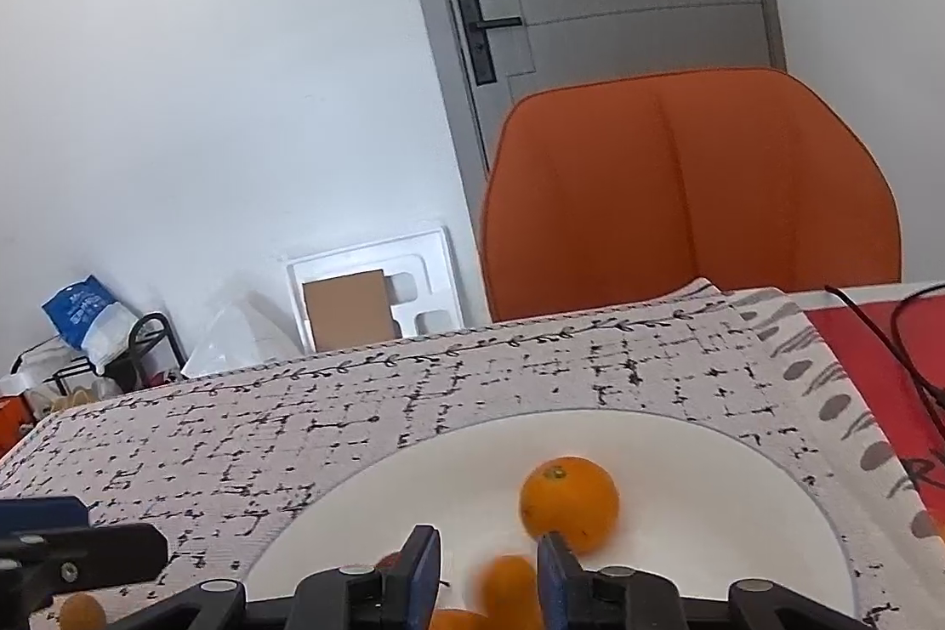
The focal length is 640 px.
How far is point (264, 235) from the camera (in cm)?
169.7
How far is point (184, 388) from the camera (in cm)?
50.1
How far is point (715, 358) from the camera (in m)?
0.349
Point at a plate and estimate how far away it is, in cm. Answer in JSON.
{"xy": [711, 513], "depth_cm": 21.9}
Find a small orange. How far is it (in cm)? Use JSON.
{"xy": [569, 495], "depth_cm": 22.9}
